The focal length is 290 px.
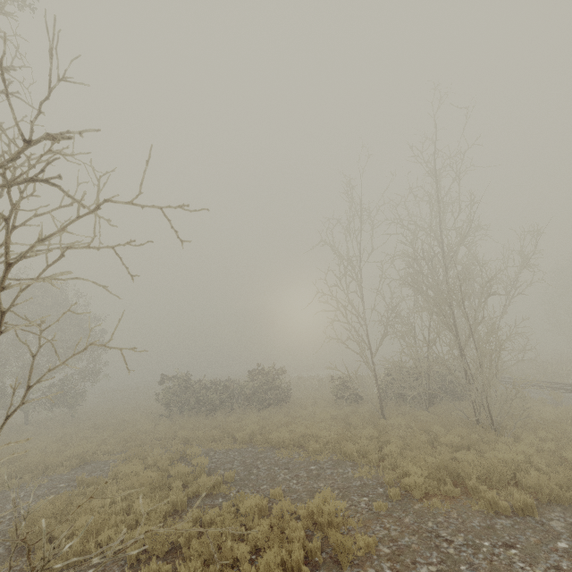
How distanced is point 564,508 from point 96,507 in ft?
42.1

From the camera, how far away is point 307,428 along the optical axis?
14.7m

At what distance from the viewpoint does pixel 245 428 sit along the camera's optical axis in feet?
52.9

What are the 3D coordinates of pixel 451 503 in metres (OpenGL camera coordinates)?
(4.47, -5.86, -7.70)

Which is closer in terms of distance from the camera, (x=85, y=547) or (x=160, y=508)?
(x=85, y=547)

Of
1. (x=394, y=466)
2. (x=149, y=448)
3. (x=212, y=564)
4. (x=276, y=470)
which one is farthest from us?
(x=149, y=448)

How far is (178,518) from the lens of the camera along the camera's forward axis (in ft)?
26.6

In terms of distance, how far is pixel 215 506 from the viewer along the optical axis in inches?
341

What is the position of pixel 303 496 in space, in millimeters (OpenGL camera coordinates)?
(536, -6468, -8789)

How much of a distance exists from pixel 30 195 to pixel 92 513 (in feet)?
32.6

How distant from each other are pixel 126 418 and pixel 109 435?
4.48 m

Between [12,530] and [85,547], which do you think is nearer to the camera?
[85,547]

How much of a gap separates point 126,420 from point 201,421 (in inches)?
242

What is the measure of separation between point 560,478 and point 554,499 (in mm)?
624

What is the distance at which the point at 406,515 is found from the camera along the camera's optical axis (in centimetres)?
736

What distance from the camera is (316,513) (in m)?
7.37

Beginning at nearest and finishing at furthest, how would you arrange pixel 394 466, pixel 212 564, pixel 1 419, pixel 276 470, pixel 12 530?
pixel 212 564 → pixel 12 530 → pixel 394 466 → pixel 276 470 → pixel 1 419

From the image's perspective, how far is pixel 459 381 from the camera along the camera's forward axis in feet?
43.6

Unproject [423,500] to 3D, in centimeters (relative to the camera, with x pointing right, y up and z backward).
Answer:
(384, -599, -800)

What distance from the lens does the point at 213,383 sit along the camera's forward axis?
2369cm

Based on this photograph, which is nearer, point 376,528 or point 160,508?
point 376,528

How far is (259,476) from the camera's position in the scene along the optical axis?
34.6 ft
